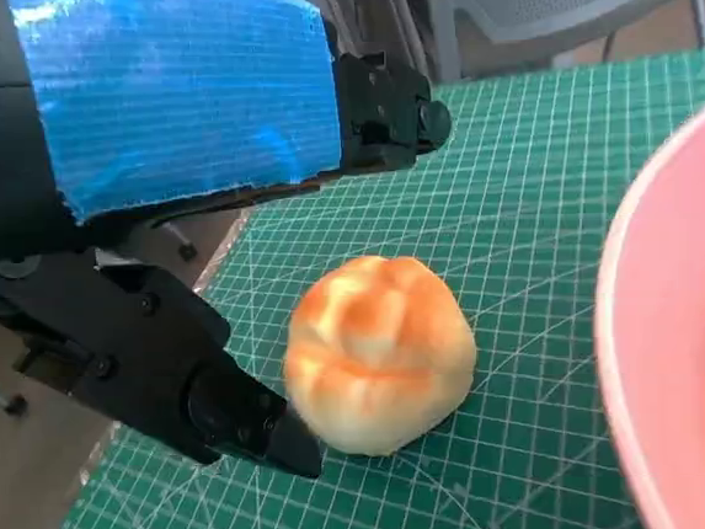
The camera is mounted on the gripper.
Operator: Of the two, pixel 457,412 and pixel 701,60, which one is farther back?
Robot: That's pixel 701,60.
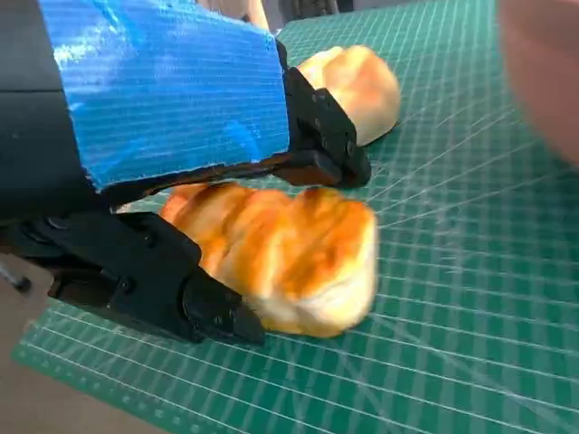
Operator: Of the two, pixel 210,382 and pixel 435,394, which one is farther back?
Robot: That's pixel 210,382.
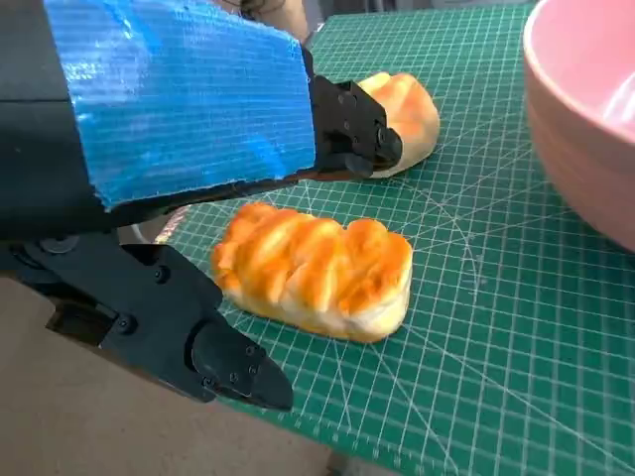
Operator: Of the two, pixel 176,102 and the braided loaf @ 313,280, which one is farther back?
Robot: That's the braided loaf @ 313,280.
